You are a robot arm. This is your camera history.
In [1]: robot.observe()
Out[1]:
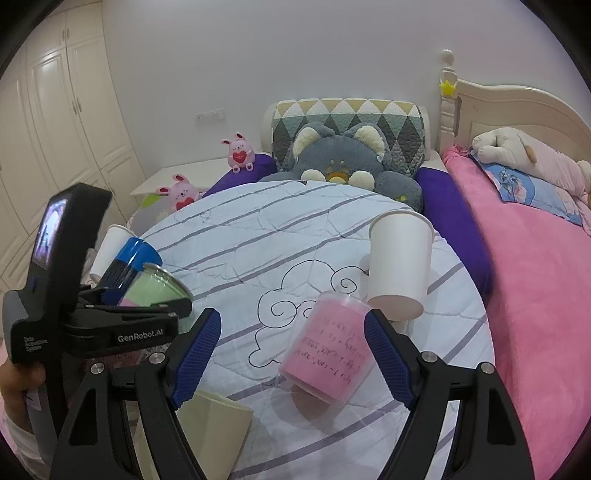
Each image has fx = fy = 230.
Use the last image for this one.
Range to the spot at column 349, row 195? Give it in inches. 13.9 in.
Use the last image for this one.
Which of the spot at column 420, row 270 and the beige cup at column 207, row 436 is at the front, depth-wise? The beige cup at column 207, row 436.
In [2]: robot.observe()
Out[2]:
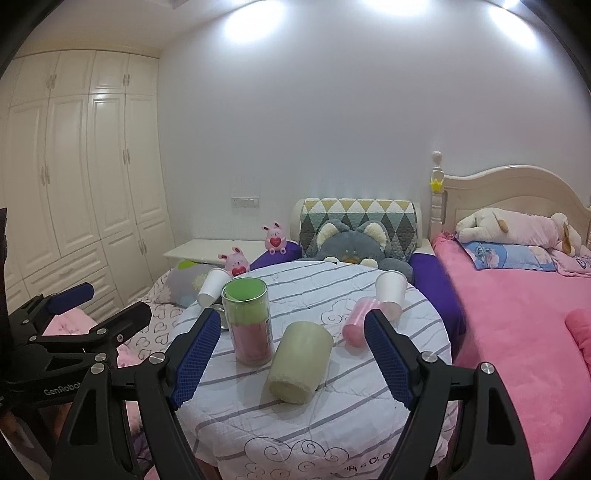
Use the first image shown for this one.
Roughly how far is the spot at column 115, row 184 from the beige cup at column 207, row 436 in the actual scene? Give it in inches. 80.6 in.
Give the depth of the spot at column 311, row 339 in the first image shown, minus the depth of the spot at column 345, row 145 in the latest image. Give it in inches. -42.5 in.
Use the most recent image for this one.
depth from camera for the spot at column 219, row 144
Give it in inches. 60.2 in.
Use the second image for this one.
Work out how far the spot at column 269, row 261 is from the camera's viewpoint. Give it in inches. 42.9 in.
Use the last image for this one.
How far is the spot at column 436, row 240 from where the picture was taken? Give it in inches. 44.4 in.
